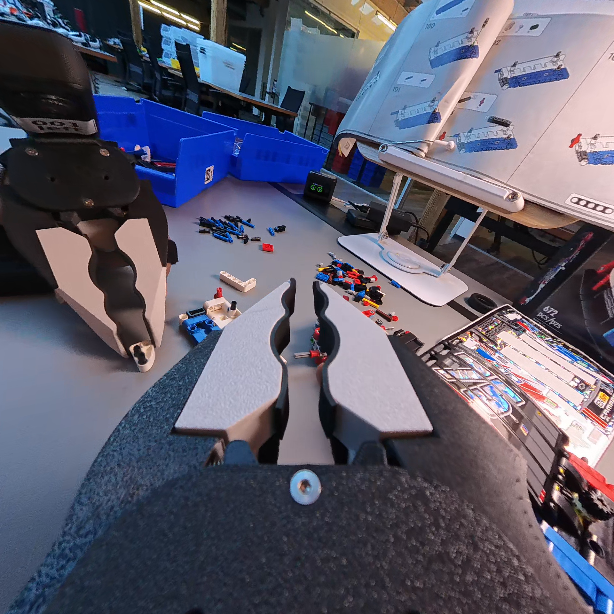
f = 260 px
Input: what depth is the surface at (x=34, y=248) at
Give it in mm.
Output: 170 mm
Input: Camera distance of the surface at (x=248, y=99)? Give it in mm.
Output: 2865 mm
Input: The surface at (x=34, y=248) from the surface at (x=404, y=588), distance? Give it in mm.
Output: 248 mm
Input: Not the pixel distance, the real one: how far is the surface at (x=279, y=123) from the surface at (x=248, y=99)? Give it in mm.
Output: 779 mm
